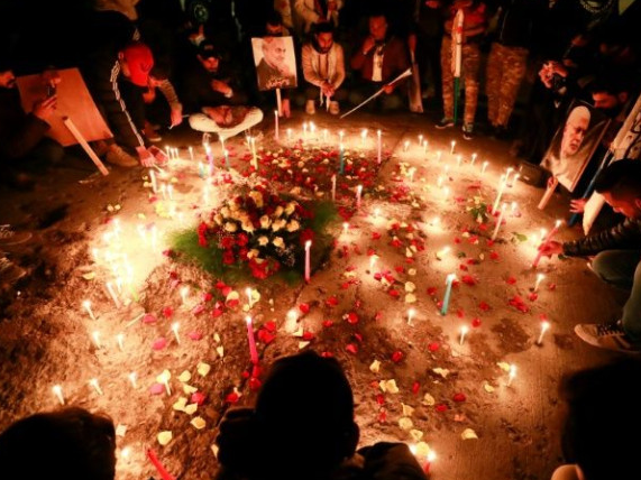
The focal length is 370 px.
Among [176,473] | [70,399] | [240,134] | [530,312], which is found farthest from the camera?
[240,134]

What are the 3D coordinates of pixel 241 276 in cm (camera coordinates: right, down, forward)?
(-84, 39, 415)

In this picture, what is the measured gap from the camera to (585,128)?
15.5 feet

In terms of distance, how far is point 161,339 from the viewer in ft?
11.8

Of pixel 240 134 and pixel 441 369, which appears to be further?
pixel 240 134

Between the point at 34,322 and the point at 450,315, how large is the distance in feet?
13.4

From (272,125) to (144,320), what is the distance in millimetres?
5072

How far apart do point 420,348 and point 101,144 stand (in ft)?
19.9

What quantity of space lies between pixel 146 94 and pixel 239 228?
4.15 metres

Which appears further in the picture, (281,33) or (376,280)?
(281,33)

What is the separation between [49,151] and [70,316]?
3.72 metres

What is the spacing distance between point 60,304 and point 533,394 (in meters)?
4.60

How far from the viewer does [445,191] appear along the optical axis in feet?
18.7

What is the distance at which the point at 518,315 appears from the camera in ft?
12.5

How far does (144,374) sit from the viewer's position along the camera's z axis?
3349 mm

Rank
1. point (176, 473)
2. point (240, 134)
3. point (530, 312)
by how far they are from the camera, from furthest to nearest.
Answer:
point (240, 134) > point (530, 312) > point (176, 473)

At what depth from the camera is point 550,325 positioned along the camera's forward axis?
3706 mm

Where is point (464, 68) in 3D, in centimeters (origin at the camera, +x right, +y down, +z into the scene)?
(294, -348, 725)

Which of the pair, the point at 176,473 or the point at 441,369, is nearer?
the point at 176,473

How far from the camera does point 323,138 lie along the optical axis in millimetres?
7216

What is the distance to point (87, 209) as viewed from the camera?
544cm

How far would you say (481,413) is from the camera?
2.99m

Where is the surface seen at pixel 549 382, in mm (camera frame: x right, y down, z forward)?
(2068, 1288, 3205)
